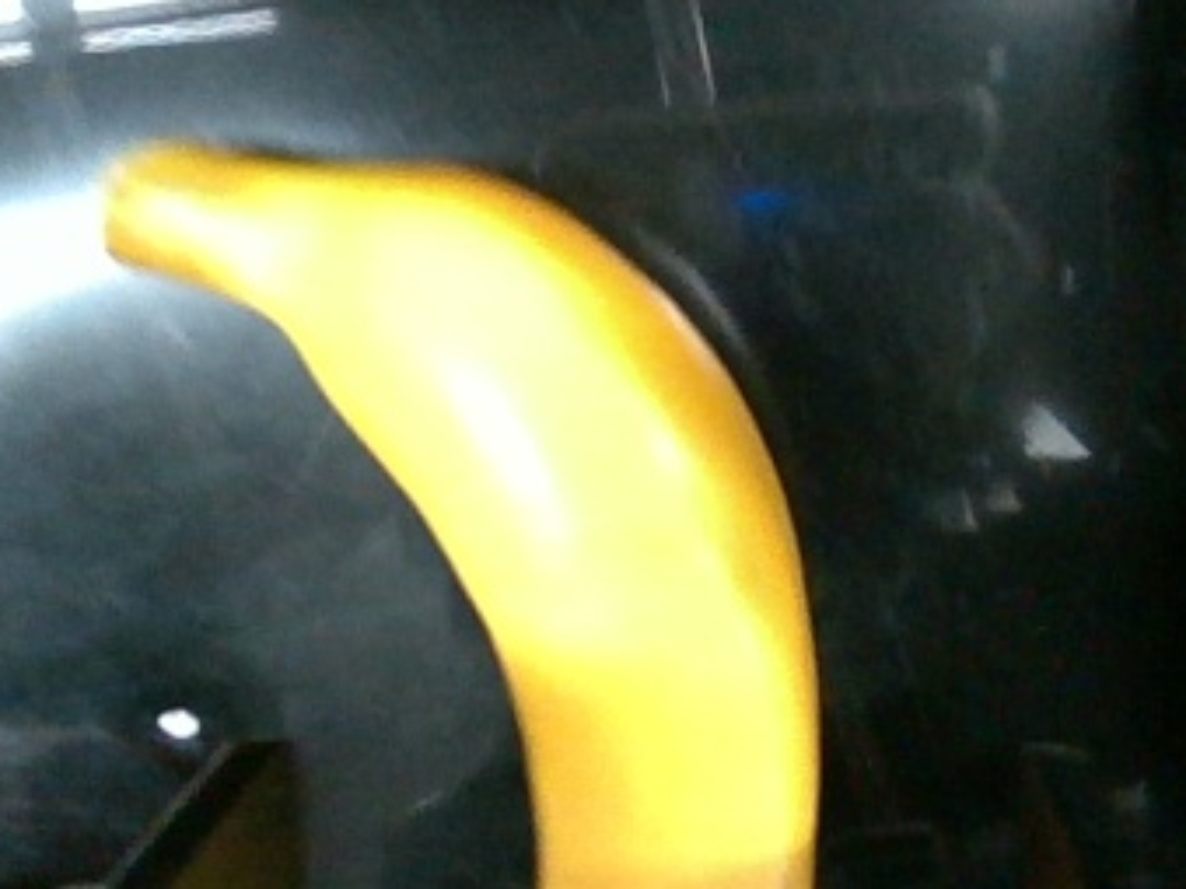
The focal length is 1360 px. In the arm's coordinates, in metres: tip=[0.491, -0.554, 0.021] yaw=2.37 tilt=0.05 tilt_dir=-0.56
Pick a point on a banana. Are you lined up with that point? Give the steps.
Banana: at (572, 442)
Going straight down, the gripper lands at: (657, 832)
Gap right in the image ≈ -0.006 m
Gap up in the image ≈ 0.050 m
Image right, in the arm's axes = (cos(yaw), sin(yaw)) = (cos(2.37), sin(2.37)) = (-0.717, 0.697)
Image up, in the arm's axes = (-sin(yaw), cos(yaw)) = (-0.697, -0.717)
Move = gap right × image right + gap up × image up = -0.006 × (-0.717, 0.697) + 0.050 × (-0.697, -0.717) = (-0.031, -0.040) m
New position = tip + move = (0.491, -0.554) + (-0.031, -0.040) = (0.460, -0.594) m
Length of the move = √((-0.031)² + (-0.040)²) = 0.051 m
Lined up (within 0.02 m)? 0.051 ≥ 0.02, so no
